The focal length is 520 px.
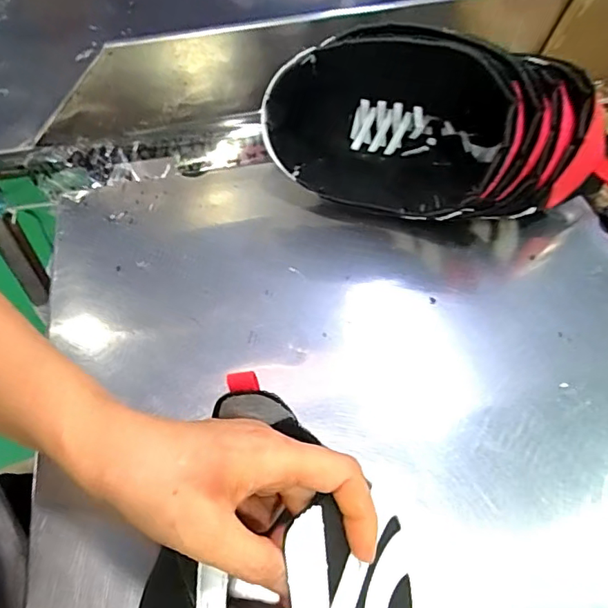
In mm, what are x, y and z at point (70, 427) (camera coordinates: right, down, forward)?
(-105, 56, 222)

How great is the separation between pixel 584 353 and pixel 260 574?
0.301 meters

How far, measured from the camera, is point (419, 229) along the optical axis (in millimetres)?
489

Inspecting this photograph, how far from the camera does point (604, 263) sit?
1.488 feet

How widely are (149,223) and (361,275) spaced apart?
0.208 meters

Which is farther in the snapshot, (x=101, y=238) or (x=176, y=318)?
(x=101, y=238)

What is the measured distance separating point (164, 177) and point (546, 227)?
14.63 inches

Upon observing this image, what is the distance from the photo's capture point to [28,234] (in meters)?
0.667

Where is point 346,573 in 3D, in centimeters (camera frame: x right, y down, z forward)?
(2.0, 12.8, 23.9)

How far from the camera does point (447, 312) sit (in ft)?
1.368

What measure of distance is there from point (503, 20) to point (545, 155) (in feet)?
0.662

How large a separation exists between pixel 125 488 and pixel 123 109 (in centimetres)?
42.5

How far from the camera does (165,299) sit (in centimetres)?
42.2

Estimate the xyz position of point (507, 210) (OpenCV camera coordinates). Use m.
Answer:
(0.170, -0.077, 0.456)

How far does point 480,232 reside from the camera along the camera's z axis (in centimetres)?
49.5

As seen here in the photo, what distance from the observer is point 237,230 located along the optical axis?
48.5cm

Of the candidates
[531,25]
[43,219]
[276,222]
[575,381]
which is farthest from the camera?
[43,219]

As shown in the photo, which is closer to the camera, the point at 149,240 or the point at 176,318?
the point at 176,318

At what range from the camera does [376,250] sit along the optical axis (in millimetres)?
472

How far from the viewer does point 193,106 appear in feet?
1.774

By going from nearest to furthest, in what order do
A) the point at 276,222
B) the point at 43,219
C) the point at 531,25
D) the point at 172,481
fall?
the point at 172,481 < the point at 276,222 < the point at 531,25 < the point at 43,219

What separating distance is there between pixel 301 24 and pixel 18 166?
329 mm
